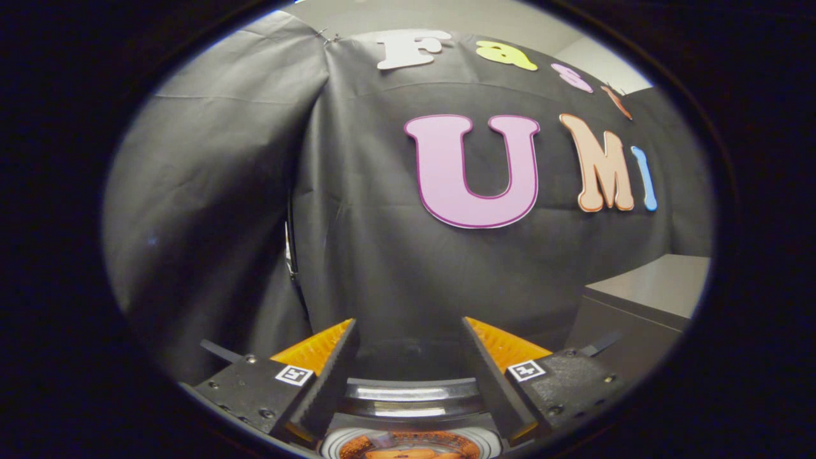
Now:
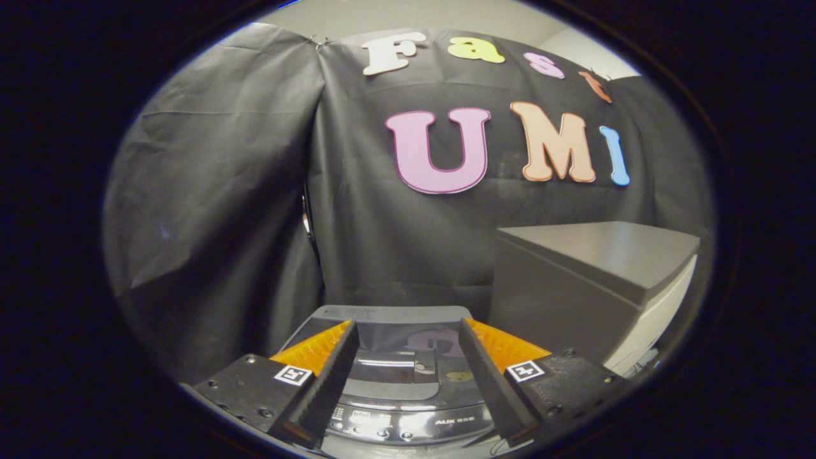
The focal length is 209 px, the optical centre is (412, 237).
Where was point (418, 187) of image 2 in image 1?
[446, 218]
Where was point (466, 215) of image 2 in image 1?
[510, 258]
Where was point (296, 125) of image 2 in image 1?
[283, 121]
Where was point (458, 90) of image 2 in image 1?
[497, 93]
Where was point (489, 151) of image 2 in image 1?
[539, 173]
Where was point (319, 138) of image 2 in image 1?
[312, 142]
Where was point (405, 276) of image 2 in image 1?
[423, 335]
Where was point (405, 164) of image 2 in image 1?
[429, 185]
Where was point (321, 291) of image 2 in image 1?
hidden
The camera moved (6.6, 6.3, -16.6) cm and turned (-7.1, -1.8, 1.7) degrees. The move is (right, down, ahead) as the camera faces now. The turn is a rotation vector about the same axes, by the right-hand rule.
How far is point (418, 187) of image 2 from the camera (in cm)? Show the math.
Match in image 1: (446, 218)
Lens distortion: too large to triangulate
Estimated depth ≈ 55.9 cm
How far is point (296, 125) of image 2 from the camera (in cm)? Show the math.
Match in image 1: (283, 121)
Lens distortion: too large to triangulate
Estimated depth ≈ 44.0 cm
